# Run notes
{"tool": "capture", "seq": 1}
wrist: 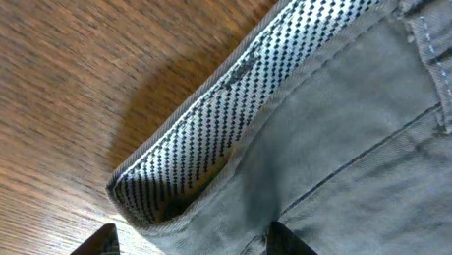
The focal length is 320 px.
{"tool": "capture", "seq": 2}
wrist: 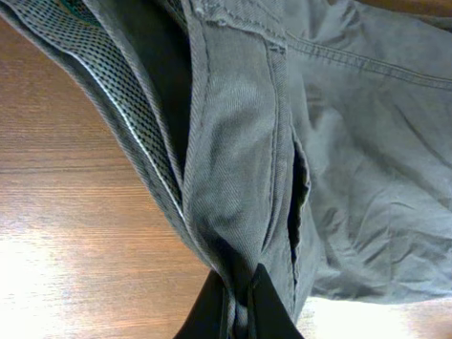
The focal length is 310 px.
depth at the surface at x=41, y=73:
10.5 inches.
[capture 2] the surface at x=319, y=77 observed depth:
10.8 inches.
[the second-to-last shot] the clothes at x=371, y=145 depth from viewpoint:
4.2 inches.
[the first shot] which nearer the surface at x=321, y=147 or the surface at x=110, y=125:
The surface at x=110, y=125.
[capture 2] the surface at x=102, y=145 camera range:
11.3 inches.
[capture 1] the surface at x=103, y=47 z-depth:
2.7 inches.
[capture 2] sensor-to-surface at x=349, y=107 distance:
11.3 inches.
